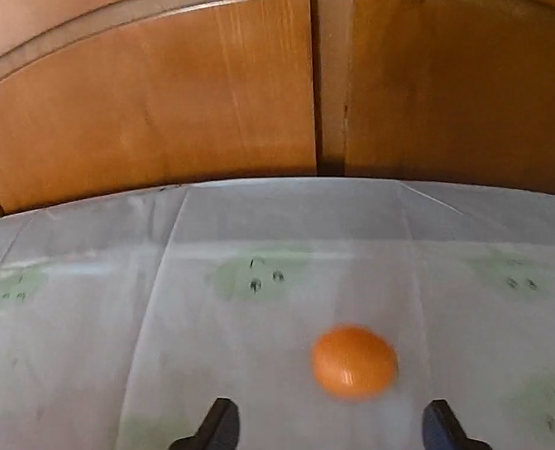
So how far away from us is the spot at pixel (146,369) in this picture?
184 millimetres.
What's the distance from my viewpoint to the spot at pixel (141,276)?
234 millimetres.
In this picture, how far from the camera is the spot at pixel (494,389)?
153 millimetres.
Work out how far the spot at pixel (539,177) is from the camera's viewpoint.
281 millimetres.
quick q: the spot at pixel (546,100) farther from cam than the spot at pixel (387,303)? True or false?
True.
